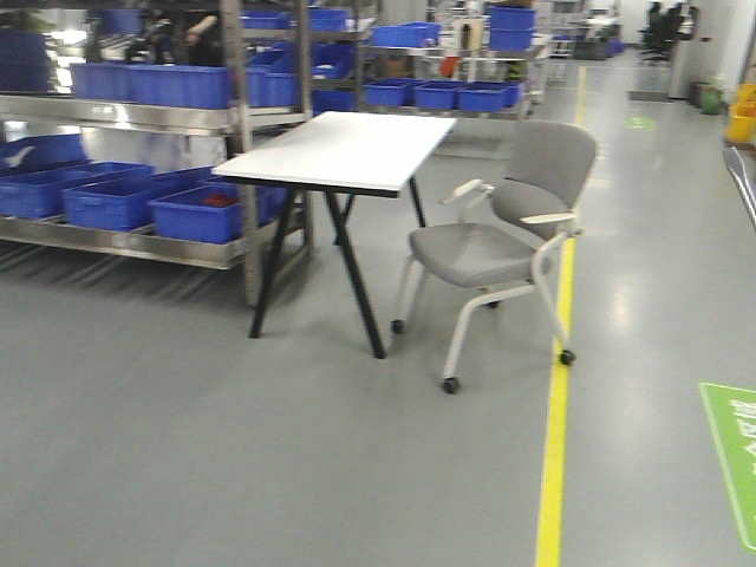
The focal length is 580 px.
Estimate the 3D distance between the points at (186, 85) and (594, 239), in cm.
166.5
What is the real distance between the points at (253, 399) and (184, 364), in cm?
38.3
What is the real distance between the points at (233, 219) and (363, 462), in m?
1.187
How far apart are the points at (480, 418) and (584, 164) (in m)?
1.020
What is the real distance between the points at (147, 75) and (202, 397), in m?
1.510
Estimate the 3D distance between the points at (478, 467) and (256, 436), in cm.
73.0
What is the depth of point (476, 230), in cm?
229.8
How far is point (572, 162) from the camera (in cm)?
222.5
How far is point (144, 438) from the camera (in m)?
1.928
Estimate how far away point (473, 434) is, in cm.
189.3
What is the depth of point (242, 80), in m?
2.182
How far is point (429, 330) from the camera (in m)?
2.477
